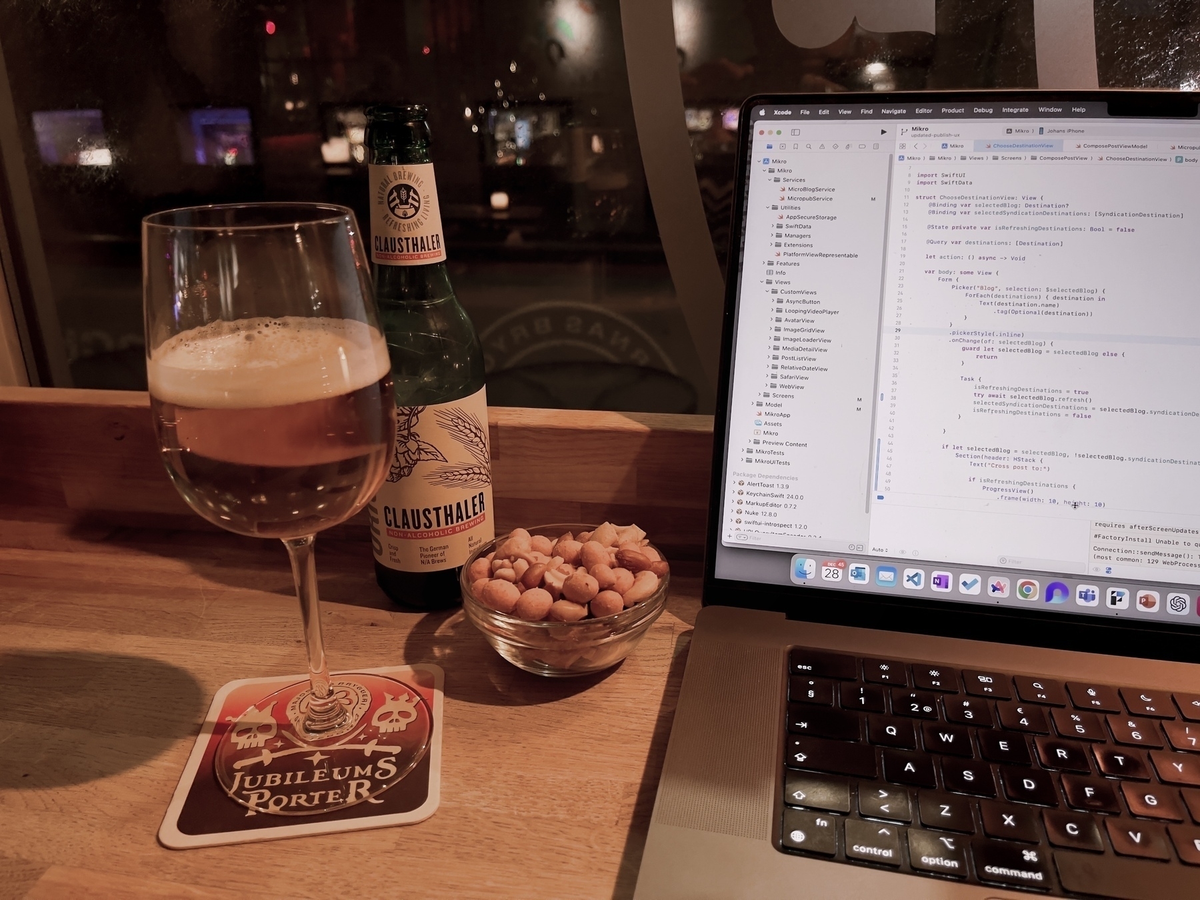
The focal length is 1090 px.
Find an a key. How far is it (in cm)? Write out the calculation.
Position in the image: (831, 756)
Edges: (786, 751), (874, 762)
Apparent span = √((874 − 786)² + (762 − 751)²) = 89 px
True span ≈ 3.1 cm
Depth = focal length × true span / apparent span = 1090 × 3.1 / 89 = 38.0 cm
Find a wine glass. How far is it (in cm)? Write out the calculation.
Position in the image: (281, 457)
Edges: (243, 208), (334, 808)
Apparent span = √((334 − 243)² + (808 − 208)²) = 607 px
True span ≈ 21.1 cm
Depth = focal length × true span / apparent span = 1090 × 21.1 / 607 = 37.9 cm
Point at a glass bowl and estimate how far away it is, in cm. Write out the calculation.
Position in the image: (561, 635)
Edges: (467, 613), (645, 635)
Apparent span = √((645 − 467)² + (635 − 613)²) = 179 px
True span ≈ 7.1 cm
Depth = focal length × true span / apparent span = 1090 × 7.1 / 179 = 43.2 cm
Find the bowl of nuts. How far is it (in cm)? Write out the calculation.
Position in the image: (567, 594)
Edges: (463, 604), (665, 587)
Apparent span = √((665 − 463)² + (604 − 587)²) = 203 px
True span ≈ 8.2 cm
Depth = focal length × true span / apparent span = 1090 × 8.2 / 203 = 44.0 cm
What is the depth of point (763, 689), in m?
0.417
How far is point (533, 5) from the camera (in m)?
0.675
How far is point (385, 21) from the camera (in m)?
0.678
